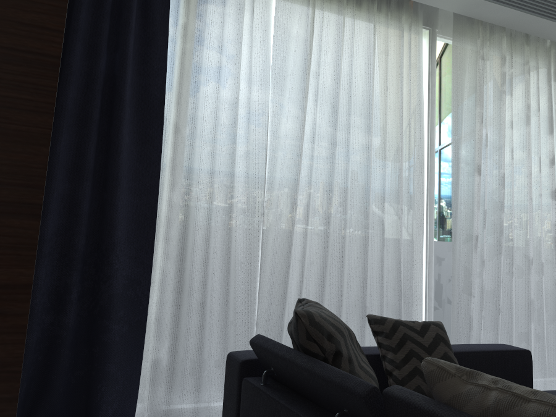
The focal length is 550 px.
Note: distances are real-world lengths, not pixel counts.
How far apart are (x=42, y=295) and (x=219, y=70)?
1.42 m

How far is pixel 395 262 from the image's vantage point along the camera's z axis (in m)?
3.36

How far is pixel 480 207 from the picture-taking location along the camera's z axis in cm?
365

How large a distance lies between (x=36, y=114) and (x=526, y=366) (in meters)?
2.76

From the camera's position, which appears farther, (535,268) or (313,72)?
(535,268)

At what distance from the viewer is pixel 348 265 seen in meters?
3.29

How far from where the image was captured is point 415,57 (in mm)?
3518

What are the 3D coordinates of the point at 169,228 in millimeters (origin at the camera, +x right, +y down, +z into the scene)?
(-560, 104, 2836)

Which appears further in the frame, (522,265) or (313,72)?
(522,265)

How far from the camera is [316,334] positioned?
1906 millimetres

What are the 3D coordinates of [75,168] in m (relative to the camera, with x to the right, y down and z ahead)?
(-0.95, -0.19, 2.55)

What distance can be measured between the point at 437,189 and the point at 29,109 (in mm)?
3187

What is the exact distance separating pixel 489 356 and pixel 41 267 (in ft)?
7.16

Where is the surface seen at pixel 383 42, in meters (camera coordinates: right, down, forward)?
(0.68, -1.06, 3.42)

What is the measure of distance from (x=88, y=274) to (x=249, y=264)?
2.70 feet

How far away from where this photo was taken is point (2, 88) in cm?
96

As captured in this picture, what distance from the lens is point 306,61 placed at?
10.2 ft

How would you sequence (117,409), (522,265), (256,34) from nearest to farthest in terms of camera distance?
(117,409) < (256,34) < (522,265)

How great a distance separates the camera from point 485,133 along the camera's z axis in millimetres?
3673

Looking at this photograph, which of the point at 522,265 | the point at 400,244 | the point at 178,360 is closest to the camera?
the point at 178,360

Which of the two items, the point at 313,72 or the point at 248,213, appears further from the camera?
the point at 313,72

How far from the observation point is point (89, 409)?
2.57 metres

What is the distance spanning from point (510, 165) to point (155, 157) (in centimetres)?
244
